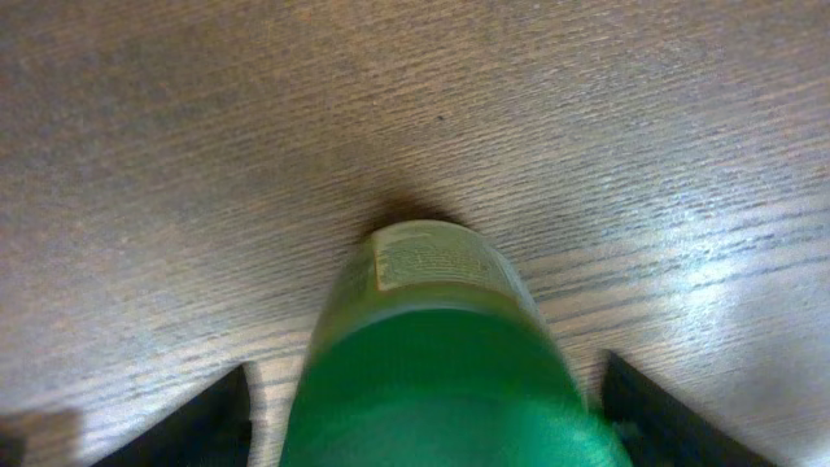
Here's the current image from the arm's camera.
Q1. Could you estimate how far the green container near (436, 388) is from the fingertips of the gripper? In centimeters, please. No need to be exact.
A1. 3

